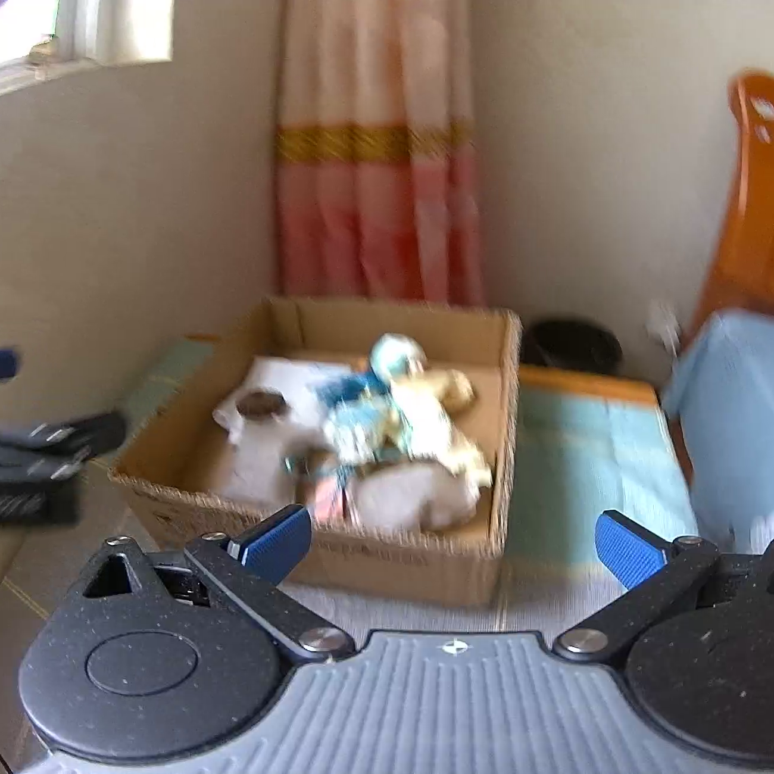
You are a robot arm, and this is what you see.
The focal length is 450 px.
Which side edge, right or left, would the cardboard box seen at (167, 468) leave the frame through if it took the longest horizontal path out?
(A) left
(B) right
(B) right
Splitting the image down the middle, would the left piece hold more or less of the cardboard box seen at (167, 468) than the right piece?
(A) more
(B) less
(A) more
